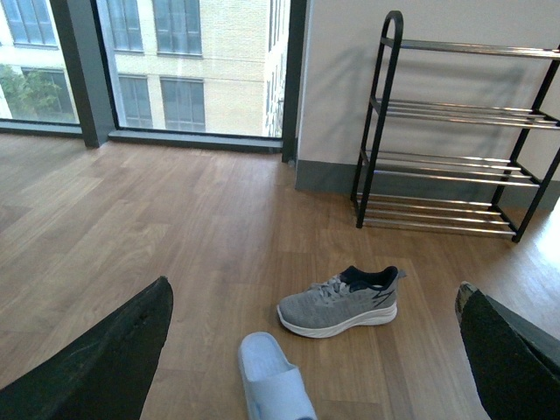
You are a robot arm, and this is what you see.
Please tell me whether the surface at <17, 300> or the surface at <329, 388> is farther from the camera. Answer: the surface at <17, 300>
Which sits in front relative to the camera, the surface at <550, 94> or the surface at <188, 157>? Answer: the surface at <550, 94>
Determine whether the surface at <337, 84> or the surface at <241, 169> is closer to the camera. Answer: the surface at <337, 84>
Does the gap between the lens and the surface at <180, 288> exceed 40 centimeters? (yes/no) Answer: yes
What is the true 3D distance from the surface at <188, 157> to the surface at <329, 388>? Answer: roughly 118.7 centimeters
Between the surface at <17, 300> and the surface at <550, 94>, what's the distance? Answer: roughly 149.9 centimeters
